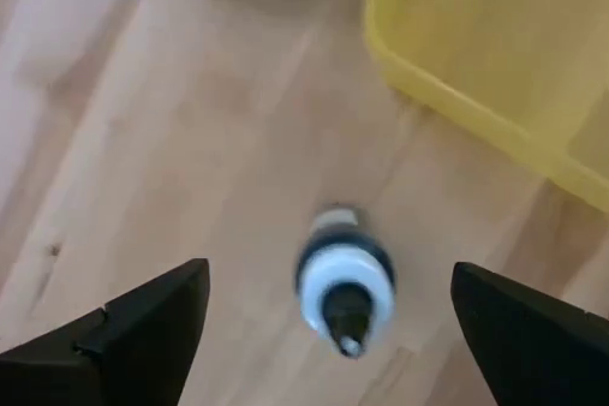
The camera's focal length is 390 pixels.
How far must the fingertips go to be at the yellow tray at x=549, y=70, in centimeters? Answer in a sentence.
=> Right now, the yellow tray at x=549, y=70 is 15.6 cm from the gripper tips.
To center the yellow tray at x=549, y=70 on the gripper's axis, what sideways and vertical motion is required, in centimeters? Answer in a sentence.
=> Aligning the claw with the yellow tray at x=549, y=70 in the gripper frame takes 10.6 cm right and 5.7 cm up.
